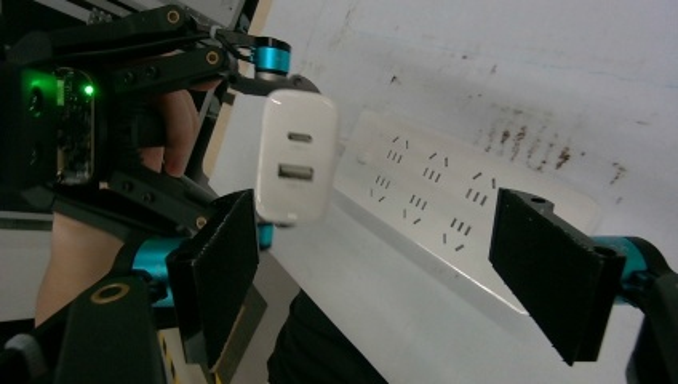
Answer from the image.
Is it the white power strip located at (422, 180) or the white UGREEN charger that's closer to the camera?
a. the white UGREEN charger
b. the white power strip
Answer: a
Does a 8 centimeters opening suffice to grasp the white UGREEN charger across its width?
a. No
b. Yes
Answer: b
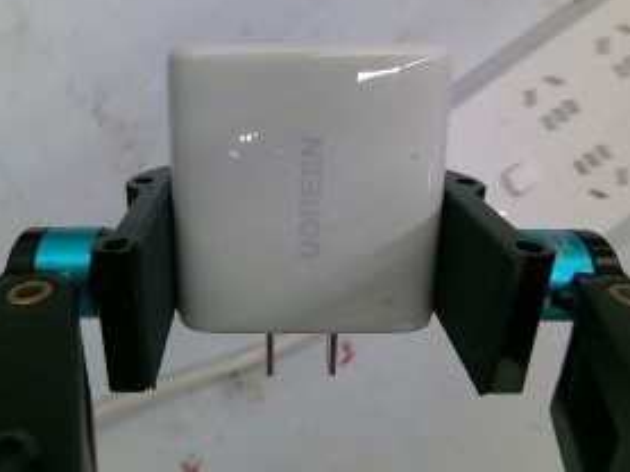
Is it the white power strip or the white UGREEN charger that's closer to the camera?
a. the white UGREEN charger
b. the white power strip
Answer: a
